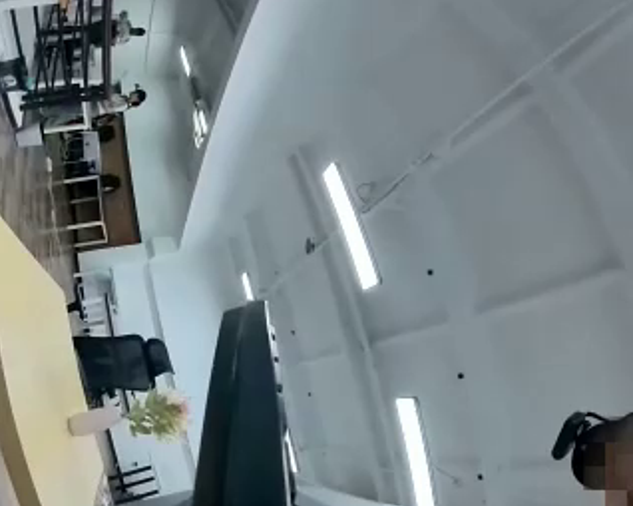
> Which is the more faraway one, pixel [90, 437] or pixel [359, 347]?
pixel [359, 347]
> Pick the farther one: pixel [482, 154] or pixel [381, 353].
pixel [381, 353]
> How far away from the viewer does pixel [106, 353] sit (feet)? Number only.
5.0
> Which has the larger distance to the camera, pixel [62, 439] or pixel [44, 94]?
pixel [44, 94]
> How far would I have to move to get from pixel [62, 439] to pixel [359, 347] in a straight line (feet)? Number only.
11.9
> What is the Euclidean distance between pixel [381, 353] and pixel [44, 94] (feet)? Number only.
15.7
